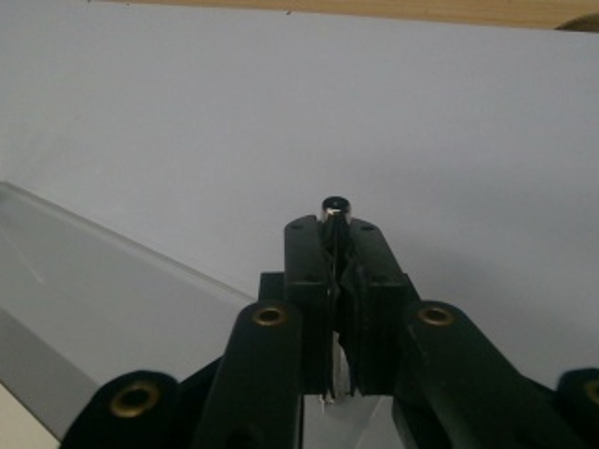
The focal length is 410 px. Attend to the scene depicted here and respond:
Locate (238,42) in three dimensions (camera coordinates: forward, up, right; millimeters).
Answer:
(235, 106, -35)

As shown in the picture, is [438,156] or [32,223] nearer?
[438,156]

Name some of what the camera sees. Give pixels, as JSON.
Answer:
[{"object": "pin", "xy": [332, 204]}]

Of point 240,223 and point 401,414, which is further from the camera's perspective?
point 240,223

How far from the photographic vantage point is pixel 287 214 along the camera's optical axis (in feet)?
0.541

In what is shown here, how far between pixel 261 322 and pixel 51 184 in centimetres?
20.5

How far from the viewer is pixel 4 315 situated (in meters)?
0.183

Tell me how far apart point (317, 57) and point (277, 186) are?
79 millimetres

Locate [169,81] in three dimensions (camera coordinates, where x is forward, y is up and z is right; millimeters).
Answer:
(236, 84, -76)

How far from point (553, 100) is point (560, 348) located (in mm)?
95

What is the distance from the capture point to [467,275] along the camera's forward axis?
13.2 centimetres

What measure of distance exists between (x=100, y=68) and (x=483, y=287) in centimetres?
26.7

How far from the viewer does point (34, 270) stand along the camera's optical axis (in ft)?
0.629

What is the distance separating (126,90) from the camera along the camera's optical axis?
24.5 cm

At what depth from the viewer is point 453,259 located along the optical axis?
136mm

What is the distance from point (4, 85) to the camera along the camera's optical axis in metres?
0.297

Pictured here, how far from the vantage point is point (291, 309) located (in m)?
0.071

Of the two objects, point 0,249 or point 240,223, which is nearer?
point 240,223
